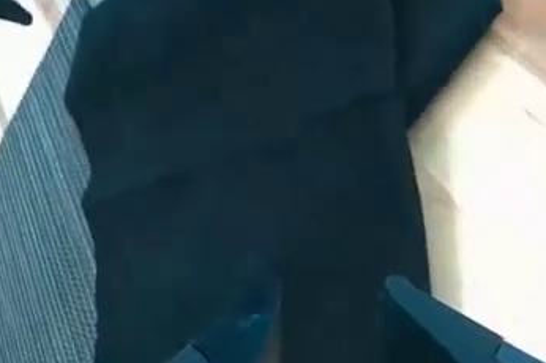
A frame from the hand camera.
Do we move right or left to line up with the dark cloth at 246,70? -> Left, no doubt.
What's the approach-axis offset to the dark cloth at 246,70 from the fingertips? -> Roughly 6.1 inches.
